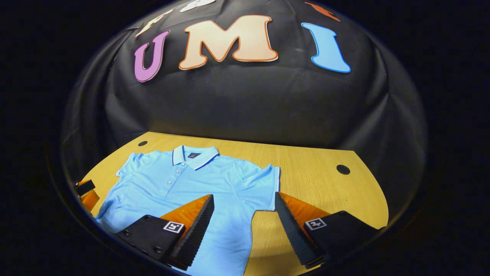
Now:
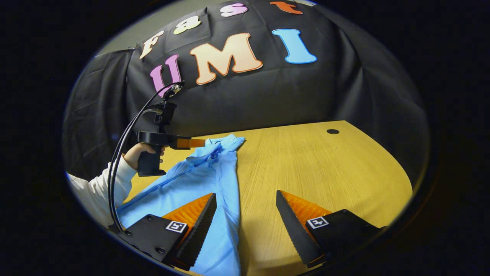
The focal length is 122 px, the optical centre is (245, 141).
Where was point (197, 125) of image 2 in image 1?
[172, 122]
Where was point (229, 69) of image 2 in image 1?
[228, 54]
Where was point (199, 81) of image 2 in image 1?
[182, 65]
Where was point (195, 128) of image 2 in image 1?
[171, 125]
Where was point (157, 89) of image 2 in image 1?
[135, 70]
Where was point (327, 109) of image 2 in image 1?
[338, 133]
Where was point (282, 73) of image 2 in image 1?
[303, 74]
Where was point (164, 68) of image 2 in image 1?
[150, 46]
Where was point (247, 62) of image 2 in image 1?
[256, 50]
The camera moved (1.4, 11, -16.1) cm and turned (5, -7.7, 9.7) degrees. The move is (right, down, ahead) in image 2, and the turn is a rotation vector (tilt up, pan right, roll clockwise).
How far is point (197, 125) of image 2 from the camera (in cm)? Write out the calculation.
Same point in image 1: (172, 122)
Lens distortion: too large to triangulate
Estimated depth ≈ 69.2 cm
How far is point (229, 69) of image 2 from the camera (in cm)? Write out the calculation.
Same point in image 1: (228, 54)
Lens distortion: too large to triangulate
Estimated depth ≈ 51.0 cm
